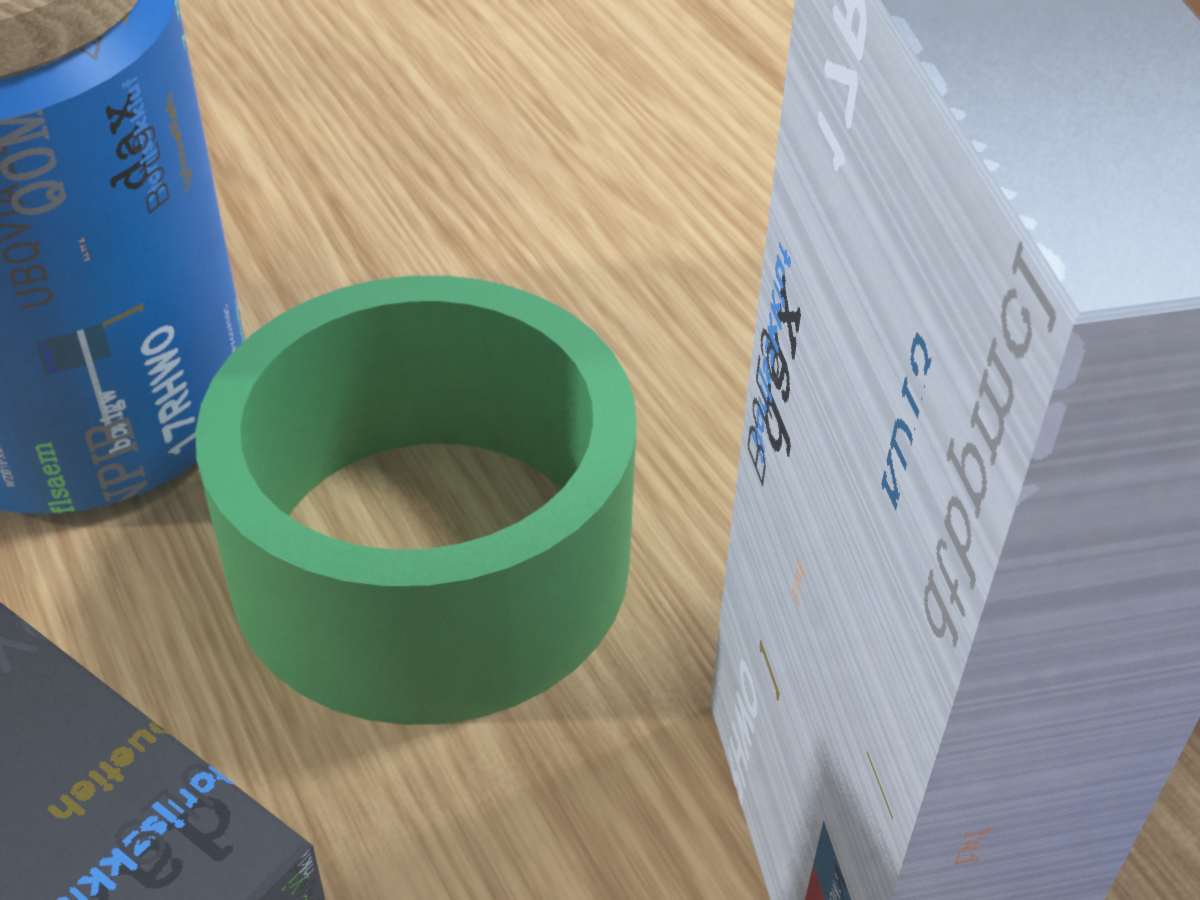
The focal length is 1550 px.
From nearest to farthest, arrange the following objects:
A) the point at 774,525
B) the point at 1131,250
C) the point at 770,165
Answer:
the point at 1131,250 → the point at 774,525 → the point at 770,165

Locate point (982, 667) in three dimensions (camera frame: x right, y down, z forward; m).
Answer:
(0.047, 0.027, 0.189)

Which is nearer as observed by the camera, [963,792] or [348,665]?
[963,792]

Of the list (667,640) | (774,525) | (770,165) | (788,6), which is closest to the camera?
(774,525)

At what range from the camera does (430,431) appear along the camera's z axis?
393 millimetres

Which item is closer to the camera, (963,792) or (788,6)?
(963,792)

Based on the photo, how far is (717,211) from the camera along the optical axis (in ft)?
1.529

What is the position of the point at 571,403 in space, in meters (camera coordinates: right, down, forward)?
(-0.007, -0.011, 0.359)

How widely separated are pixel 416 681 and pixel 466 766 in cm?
2.2

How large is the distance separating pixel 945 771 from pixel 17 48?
213mm

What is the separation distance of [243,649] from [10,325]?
0.087 metres

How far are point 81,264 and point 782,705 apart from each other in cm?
17.1

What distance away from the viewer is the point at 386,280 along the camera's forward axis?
36.7cm

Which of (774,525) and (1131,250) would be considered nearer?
(1131,250)

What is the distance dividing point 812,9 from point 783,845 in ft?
0.516

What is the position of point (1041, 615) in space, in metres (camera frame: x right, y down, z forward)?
(0.052, 0.020, 0.184)

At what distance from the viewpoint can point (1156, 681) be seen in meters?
0.201

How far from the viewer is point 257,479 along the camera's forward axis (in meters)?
0.351

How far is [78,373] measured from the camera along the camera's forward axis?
0.342 m

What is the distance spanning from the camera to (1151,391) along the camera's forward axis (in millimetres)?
158

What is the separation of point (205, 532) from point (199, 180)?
8.5cm

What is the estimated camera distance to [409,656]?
32.0cm

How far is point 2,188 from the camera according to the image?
305 millimetres
